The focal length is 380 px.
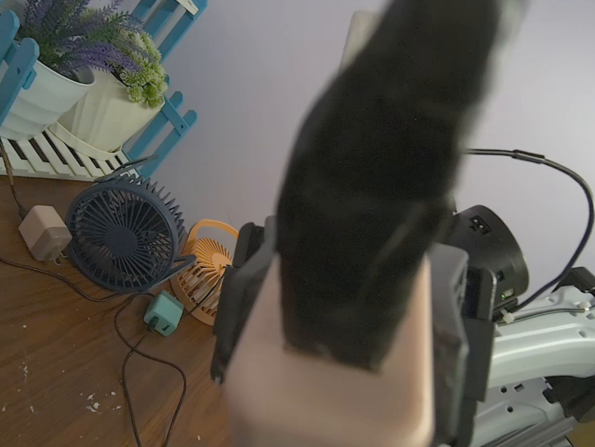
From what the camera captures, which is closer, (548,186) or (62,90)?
(62,90)

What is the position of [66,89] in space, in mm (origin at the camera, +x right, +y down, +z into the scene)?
(-278, -150, 450)

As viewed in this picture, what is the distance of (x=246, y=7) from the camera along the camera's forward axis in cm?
71.9

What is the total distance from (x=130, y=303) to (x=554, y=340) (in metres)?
0.475

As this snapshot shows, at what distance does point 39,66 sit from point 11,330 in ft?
0.870

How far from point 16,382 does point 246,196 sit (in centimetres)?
47.7

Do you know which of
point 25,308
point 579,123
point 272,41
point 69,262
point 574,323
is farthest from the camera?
point 272,41

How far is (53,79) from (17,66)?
1.65 inches

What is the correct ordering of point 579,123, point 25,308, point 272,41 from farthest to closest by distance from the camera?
point 272,41 → point 579,123 → point 25,308

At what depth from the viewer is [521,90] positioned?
624 millimetres

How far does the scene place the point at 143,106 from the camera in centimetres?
56.9

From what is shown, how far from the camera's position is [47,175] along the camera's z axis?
0.510 meters

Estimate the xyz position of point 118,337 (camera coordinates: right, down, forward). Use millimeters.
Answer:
(-219, 131, 451)

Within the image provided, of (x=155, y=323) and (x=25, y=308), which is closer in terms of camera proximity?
(x=25, y=308)

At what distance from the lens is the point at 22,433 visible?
313 mm

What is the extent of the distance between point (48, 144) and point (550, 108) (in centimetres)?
76.5

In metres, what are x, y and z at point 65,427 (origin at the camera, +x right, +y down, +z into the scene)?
(-0.216, 0.178, 0.340)

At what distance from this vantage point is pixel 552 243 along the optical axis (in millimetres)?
633

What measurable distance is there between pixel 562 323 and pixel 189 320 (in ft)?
1.505

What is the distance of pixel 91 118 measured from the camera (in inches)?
21.63

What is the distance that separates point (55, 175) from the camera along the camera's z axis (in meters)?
0.519

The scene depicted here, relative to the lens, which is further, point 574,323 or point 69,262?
point 69,262

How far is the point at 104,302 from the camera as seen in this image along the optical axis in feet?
1.539
